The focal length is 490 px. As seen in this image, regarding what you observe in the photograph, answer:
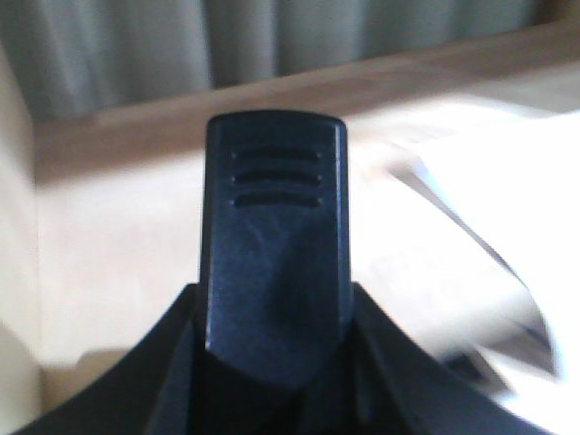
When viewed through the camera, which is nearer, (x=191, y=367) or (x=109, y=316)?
(x=191, y=367)

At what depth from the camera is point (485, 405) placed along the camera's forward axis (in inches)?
2.72

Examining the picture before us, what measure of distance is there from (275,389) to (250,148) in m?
0.047

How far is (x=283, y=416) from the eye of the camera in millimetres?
83

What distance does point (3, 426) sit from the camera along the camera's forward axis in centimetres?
19.0

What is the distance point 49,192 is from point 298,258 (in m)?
0.270

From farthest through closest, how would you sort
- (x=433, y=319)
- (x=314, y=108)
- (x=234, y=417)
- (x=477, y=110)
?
(x=314, y=108)
(x=477, y=110)
(x=433, y=319)
(x=234, y=417)

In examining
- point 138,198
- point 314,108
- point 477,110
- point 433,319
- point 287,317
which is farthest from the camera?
point 314,108

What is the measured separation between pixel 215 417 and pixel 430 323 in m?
0.194

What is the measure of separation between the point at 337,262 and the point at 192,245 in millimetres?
193

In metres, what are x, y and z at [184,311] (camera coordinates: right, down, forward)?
(-0.021, 0.019, 0.098)

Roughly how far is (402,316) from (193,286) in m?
0.157

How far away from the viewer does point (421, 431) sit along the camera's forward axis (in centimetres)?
6.4

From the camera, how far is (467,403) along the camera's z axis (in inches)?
2.73

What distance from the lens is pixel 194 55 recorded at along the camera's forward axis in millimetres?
457

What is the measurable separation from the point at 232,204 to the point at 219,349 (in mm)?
28

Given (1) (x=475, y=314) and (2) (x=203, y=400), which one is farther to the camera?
(1) (x=475, y=314)

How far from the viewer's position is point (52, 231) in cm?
28.6

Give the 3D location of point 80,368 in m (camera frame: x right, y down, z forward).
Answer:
(-0.098, 0.070, 0.230)

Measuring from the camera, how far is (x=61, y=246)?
278 millimetres

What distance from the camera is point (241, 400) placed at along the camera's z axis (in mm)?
72

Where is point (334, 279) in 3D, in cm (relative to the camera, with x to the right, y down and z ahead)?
(0.8, 1.2, 9.5)

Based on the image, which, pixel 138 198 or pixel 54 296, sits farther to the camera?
pixel 138 198
